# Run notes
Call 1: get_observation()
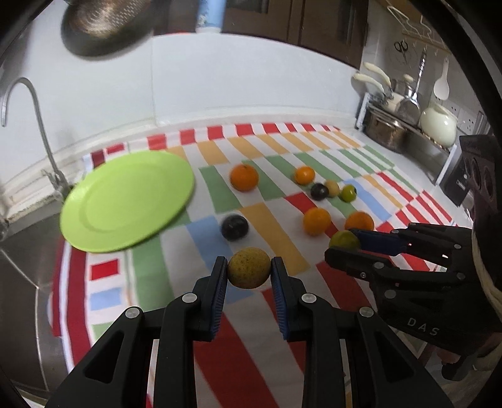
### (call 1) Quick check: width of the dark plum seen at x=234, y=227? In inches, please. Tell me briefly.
1.2 inches wide.

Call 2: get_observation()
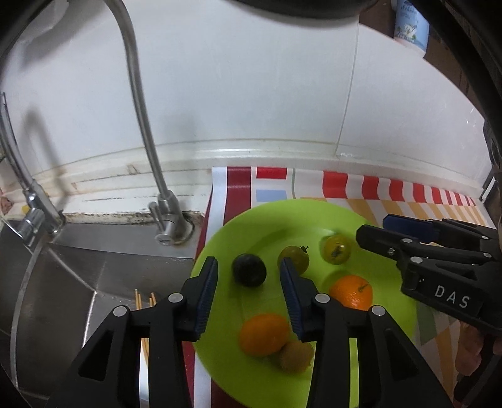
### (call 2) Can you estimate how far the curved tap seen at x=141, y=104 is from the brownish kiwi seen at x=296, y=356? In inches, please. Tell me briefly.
About 8.5 inches apart.

